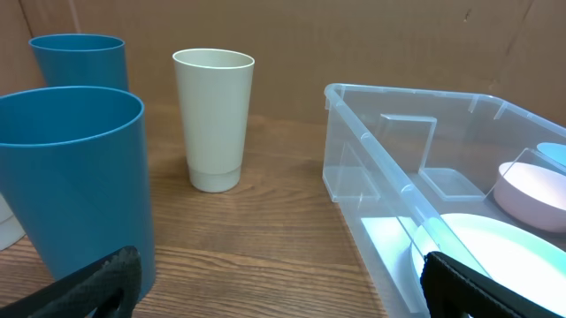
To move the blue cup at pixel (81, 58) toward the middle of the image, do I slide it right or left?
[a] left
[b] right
b
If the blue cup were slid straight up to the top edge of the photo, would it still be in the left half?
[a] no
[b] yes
b
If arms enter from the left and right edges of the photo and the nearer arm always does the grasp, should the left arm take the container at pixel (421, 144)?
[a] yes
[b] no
b
